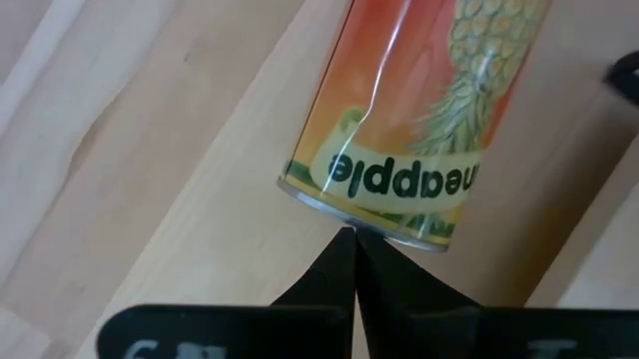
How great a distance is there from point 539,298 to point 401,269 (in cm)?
8.4

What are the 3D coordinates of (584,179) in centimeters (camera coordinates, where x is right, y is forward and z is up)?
(12.7, 15.4, 0.2)

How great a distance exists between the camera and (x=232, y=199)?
0.152m

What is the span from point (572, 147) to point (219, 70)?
0.558 ft

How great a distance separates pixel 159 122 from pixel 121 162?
26 millimetres

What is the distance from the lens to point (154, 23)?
14.3 centimetres

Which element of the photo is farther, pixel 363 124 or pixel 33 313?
pixel 33 313

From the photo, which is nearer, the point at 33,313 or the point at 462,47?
the point at 462,47

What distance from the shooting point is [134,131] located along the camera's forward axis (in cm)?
14.8

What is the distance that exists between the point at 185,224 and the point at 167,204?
13mm

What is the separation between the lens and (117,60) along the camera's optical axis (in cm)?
14.4

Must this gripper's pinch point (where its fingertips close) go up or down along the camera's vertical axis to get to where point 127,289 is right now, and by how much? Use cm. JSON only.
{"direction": "down", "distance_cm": 3.3}

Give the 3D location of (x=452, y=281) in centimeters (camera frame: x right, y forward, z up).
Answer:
(6.4, 15.9, -4.9)

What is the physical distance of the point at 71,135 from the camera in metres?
0.147

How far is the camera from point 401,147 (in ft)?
0.288

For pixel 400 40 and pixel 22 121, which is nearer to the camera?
pixel 400 40

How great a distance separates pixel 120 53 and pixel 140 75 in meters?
0.013

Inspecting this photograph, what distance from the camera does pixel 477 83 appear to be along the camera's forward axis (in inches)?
3.44

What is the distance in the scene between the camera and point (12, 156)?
0.147 metres

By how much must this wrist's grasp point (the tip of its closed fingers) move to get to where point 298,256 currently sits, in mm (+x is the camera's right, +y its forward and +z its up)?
(-22, 46, -17)

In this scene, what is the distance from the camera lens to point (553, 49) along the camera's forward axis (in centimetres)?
14.8

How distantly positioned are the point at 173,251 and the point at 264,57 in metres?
0.101

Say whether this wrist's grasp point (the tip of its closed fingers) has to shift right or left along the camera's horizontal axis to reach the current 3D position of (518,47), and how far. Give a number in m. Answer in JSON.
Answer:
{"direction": "right", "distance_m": 0.045}

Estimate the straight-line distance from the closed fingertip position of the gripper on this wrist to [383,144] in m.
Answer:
0.037

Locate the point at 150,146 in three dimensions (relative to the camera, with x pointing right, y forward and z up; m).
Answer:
(-0.080, 0.149, 0.017)
